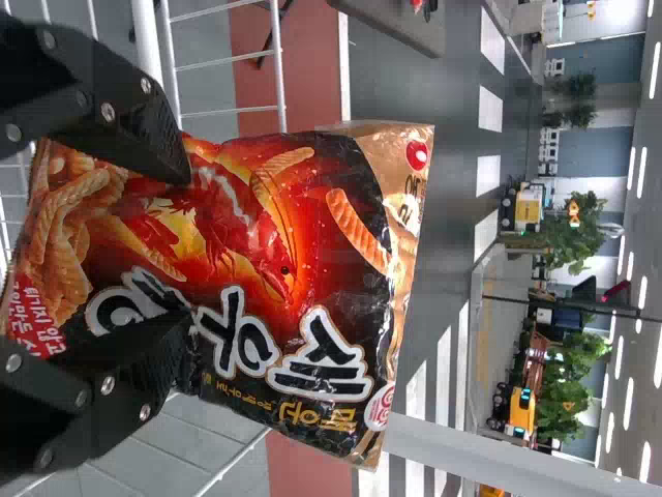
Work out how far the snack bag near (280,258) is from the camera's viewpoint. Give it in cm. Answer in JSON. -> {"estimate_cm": 16.3}
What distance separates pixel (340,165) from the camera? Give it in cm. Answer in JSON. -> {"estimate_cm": 16.8}
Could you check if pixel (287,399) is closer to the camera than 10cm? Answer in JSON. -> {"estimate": false}
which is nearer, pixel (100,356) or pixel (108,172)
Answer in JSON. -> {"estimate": "pixel (100,356)"}
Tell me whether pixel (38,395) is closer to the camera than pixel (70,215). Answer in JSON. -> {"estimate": true}
